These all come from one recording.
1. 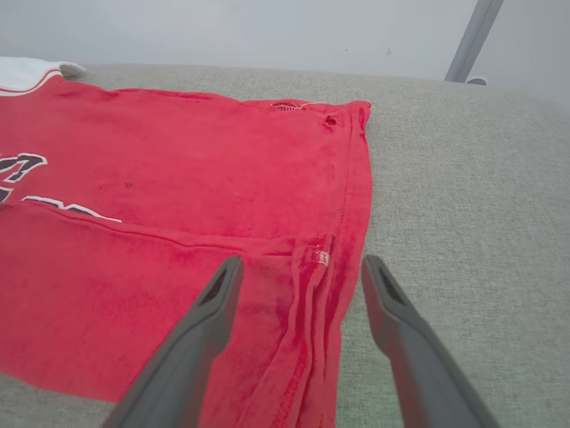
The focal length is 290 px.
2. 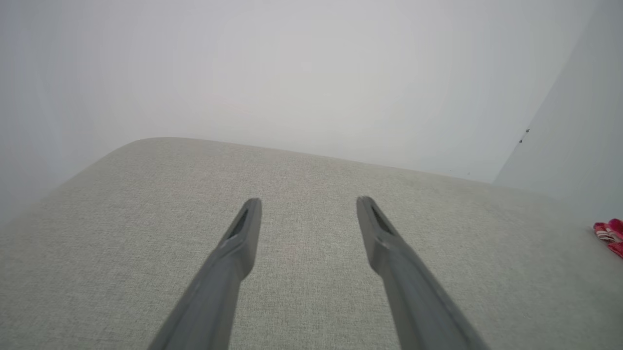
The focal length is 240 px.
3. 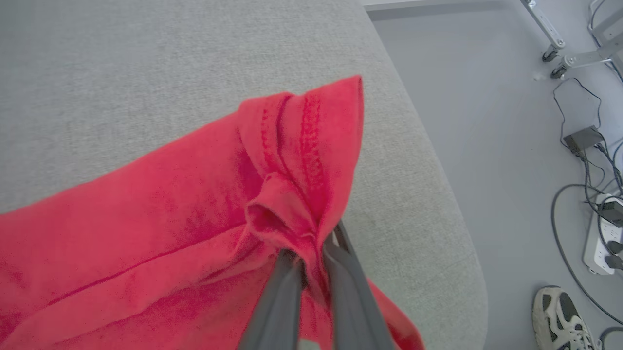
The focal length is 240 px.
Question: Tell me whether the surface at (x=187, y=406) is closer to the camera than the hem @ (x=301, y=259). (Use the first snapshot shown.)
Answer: yes

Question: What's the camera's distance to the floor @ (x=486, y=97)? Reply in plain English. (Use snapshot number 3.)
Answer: Approximately 0.686 metres.

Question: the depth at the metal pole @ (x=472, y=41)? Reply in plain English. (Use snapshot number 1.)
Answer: The metal pole @ (x=472, y=41) sits about 0.436 metres away.

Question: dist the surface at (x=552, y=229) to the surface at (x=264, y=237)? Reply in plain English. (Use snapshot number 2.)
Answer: Around 0.501 metres, point to point.

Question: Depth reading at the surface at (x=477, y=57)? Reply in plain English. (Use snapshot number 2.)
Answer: 0.607 metres.

